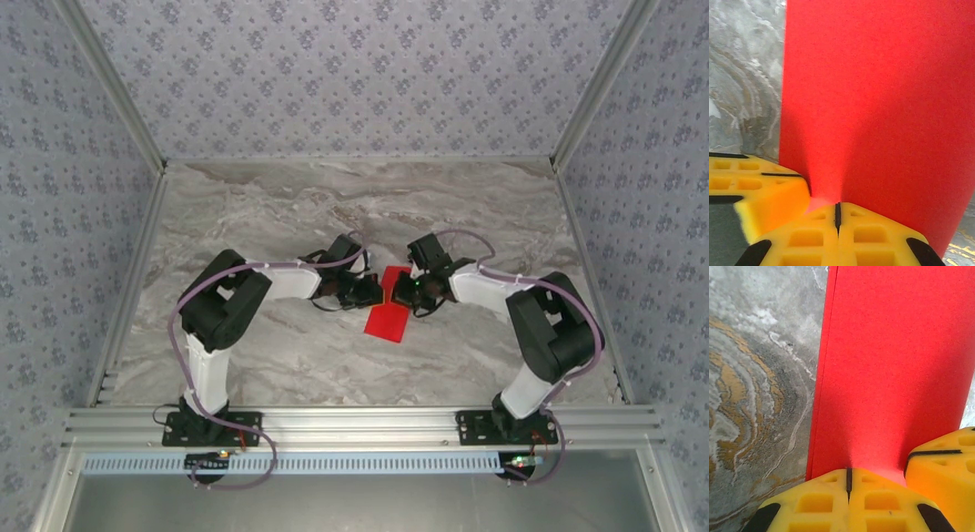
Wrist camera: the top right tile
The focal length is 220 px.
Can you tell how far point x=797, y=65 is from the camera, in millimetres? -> 98 mm
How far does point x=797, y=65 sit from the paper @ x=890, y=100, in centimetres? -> 4.6 cm
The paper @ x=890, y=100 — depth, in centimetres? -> 8.2 cm
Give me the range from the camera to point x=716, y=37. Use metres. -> 0.119 m
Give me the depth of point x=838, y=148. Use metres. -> 0.098 m
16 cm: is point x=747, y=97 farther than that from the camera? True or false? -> false
